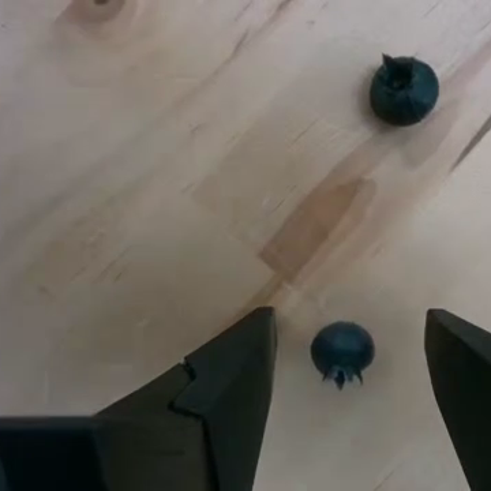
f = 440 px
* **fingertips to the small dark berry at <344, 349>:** 0.6 cm
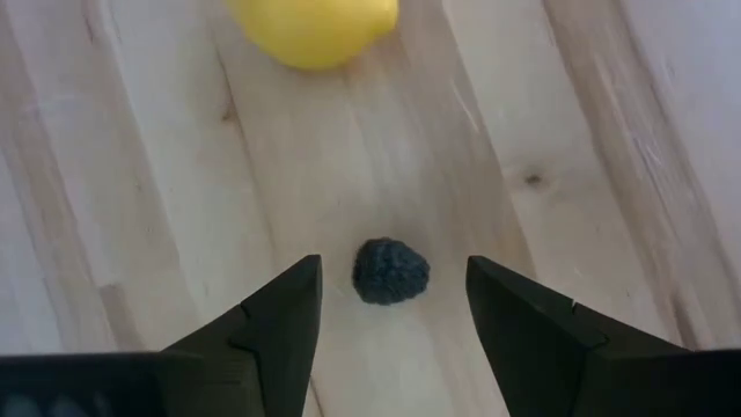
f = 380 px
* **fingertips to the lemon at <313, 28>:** 7.9 cm
